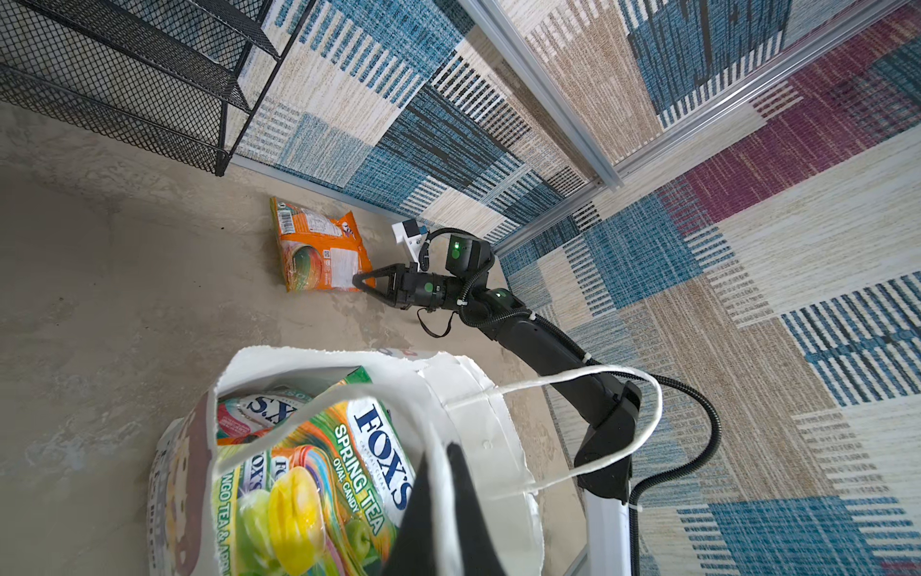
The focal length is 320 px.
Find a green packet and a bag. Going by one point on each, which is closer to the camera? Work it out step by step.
Green packet: at (308, 509), depth ≈ 20.7 cm
Bag: at (321, 248), depth ≈ 49.1 cm
Comparison: 20.7 < 49.1
Answer: green packet
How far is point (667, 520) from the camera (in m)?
0.691
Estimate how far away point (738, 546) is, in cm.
61.4
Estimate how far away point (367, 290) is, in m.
0.537
